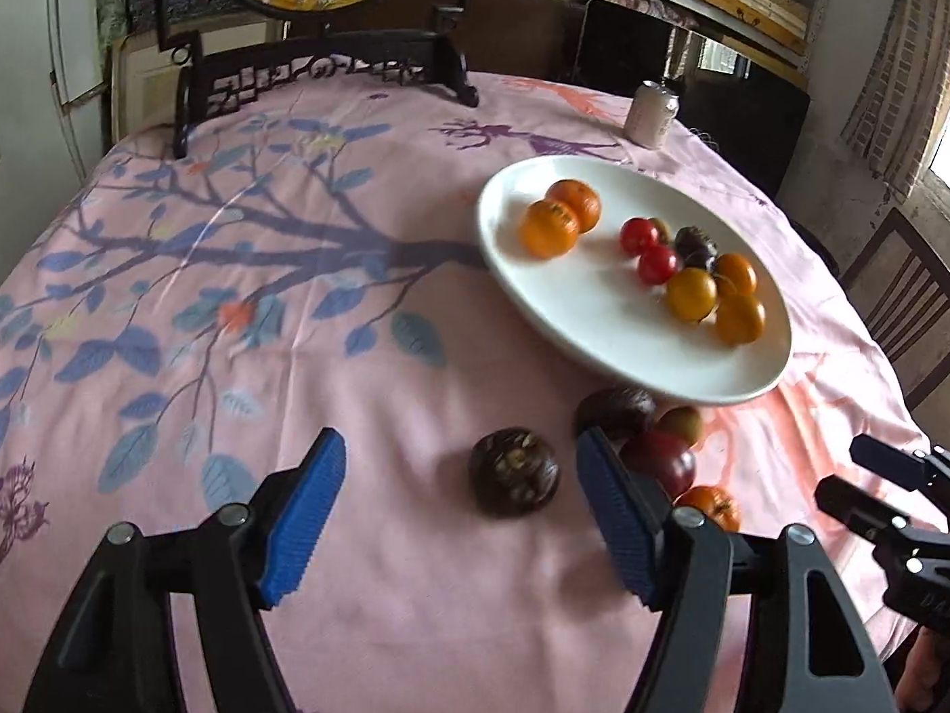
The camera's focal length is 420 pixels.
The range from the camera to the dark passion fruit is 0.164m.
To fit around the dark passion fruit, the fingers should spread 0.038m.
